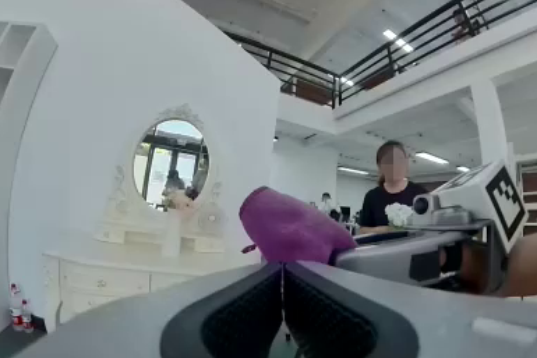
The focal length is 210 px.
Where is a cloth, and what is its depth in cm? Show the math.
Pixel: (295, 224)
Endpoints: (239, 212), (340, 254)
Span in the image = √((340 - 239)² + (254 - 212)²) = 109 px
Physical span ≈ 7.6 cm
Distance = focal length · physical span / span in the image = 210 · 7.6 / 109 = 14.6 cm
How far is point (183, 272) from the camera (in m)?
0.754
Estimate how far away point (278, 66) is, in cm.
376.7
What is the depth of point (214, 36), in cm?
137.0
